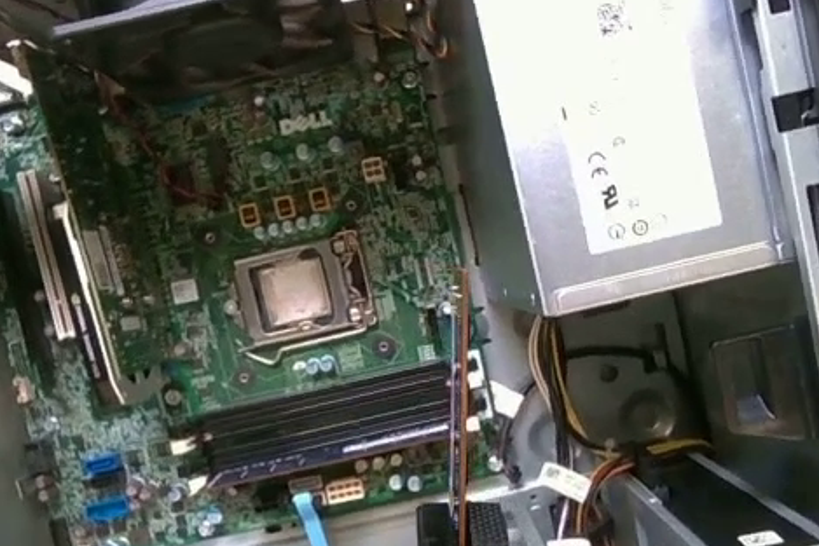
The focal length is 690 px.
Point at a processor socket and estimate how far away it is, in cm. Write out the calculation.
Location: (306, 292)
Edge pixels: (242, 305), (366, 277)
Span in the image = √((366 − 242)² + (305 − 277)²) = 127 px
Actual span ≈ 6.6 cm
Distance = focal length × actual span / span in the image = 690 × 6.6 / 127 = 35.9 cm
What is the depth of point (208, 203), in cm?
35.7
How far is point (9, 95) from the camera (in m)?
0.34
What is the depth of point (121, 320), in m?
0.30
